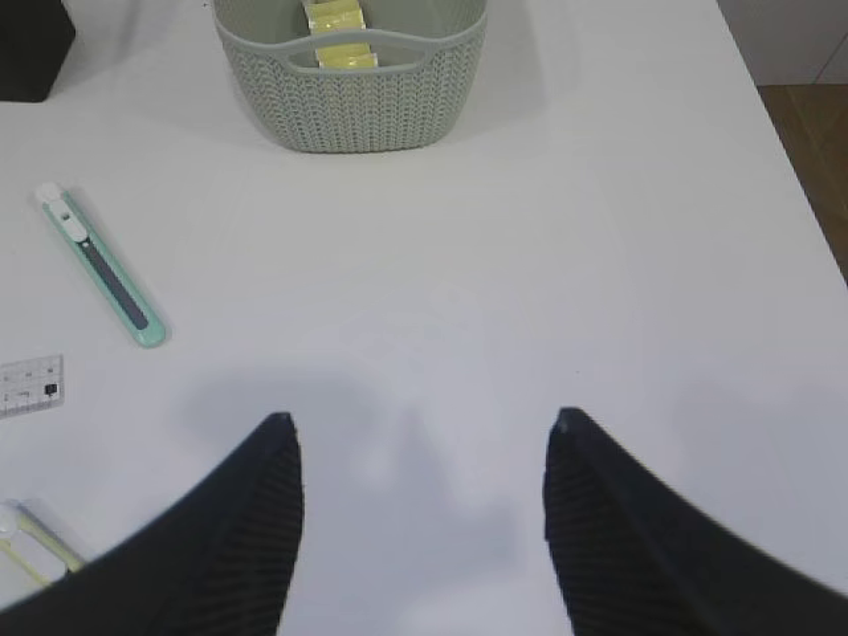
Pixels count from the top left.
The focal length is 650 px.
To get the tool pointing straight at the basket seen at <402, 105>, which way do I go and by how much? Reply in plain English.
Correction is 0.005m to the left and 0.017m up.
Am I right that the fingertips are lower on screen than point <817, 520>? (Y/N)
N.
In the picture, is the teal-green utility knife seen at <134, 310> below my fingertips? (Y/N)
N.
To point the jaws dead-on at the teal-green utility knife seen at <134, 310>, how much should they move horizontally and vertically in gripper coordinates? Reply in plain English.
Go 0.146m to the left and 0.077m down.
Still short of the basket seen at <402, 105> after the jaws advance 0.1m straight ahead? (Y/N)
Y
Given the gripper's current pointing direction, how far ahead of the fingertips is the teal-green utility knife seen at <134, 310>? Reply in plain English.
Roughly 0.214m.
